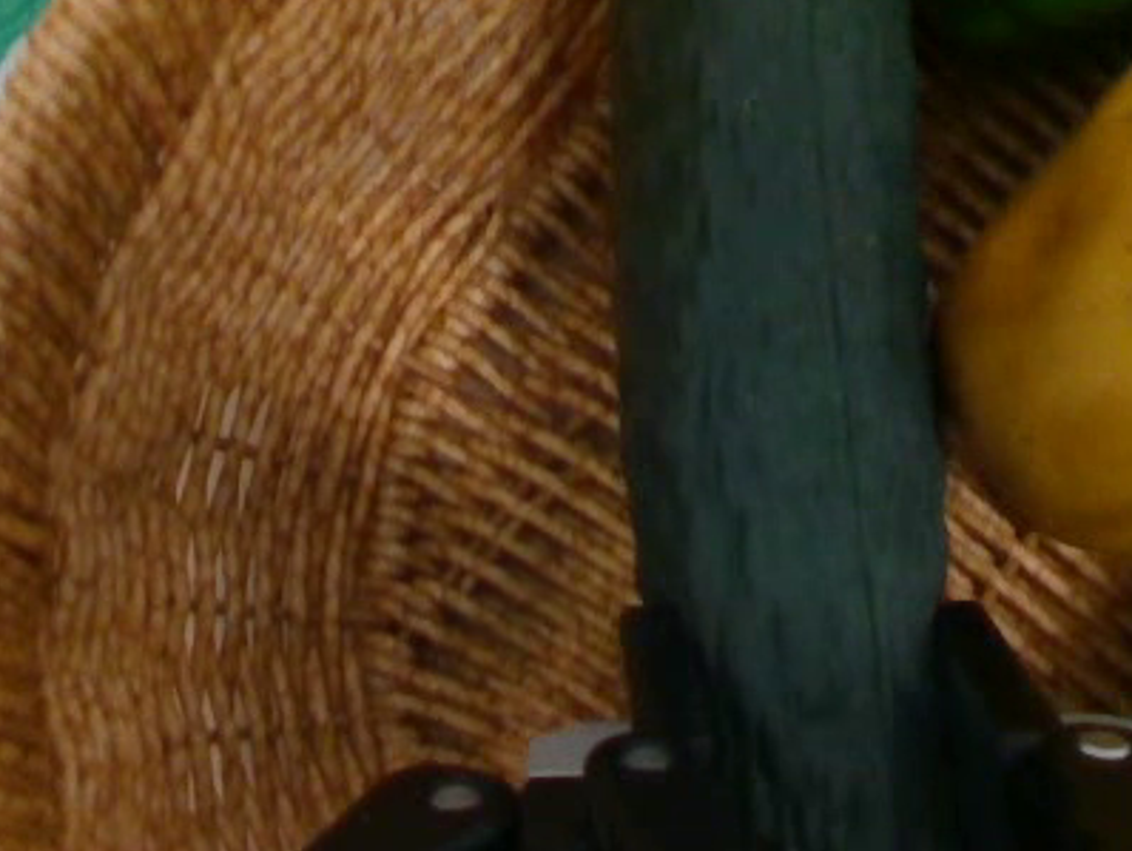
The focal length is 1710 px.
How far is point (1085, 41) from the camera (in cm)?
24.2
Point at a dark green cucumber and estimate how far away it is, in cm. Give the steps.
Location: (772, 371)
Opposite edges: (624, 406), (930, 382)
Size in pixels = sqrt((930 - 624)^2 + (406 - 382)^2) = 307 px
Actual size: about 3.6 cm
Depth = focal length * actual size / size in pixels = 1710 * 3.6 / 307 = 20.1 cm
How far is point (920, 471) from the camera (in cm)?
20.0
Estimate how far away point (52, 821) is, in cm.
20.0
